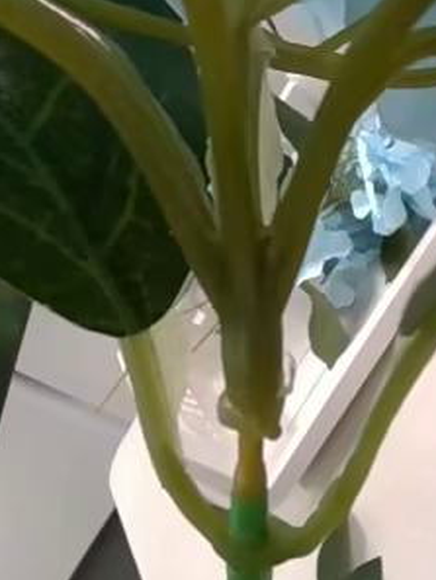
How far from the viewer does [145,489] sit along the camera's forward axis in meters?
0.90

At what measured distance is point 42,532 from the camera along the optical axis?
259.2 cm

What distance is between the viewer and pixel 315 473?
2.104 ft

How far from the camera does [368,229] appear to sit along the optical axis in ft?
2.14

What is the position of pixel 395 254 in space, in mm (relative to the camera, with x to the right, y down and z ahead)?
(151, -30, 652)

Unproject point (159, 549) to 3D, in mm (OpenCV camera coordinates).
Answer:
(-62, 275, 804)

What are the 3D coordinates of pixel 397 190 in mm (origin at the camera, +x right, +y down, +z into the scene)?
(141, -78, 602)

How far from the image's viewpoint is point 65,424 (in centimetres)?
246.0

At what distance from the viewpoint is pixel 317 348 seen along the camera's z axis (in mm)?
714

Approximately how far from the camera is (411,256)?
60.1 cm

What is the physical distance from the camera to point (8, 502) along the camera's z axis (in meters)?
2.49

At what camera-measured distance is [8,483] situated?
2.47 m
